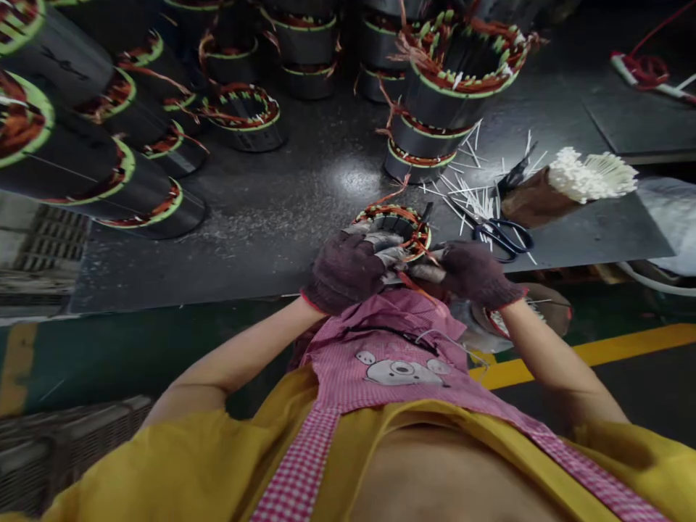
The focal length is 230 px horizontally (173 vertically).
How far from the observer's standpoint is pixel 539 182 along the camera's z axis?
306 millimetres

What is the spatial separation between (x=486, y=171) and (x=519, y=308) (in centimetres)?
35.3

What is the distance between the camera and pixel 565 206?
0.303 metres

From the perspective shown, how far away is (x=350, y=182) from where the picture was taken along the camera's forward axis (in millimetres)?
426

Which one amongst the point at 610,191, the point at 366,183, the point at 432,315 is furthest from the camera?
the point at 432,315

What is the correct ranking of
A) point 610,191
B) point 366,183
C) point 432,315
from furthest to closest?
point 432,315, point 366,183, point 610,191

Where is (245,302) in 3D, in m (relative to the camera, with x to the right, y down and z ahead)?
(-0.495, 0.272, 1.173)

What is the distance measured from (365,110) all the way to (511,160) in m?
0.333

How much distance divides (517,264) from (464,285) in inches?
6.86

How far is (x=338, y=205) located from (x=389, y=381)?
1.212ft

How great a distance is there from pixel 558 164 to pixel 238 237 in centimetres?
48.6

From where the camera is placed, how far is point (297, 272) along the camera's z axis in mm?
371

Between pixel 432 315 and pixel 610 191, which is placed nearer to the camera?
pixel 610 191

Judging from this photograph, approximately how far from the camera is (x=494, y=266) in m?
0.276

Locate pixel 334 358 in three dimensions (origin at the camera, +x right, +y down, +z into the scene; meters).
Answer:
(-0.019, 0.192, 0.343)

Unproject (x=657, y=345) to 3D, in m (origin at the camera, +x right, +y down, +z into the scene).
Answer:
(1.581, 0.578, 1.005)

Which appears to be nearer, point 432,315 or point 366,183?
point 366,183

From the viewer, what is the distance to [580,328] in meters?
0.974

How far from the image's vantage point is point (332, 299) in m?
0.280

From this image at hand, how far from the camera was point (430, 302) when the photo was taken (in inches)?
20.93

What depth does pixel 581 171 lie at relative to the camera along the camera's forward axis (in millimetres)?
256

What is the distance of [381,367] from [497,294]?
220 mm
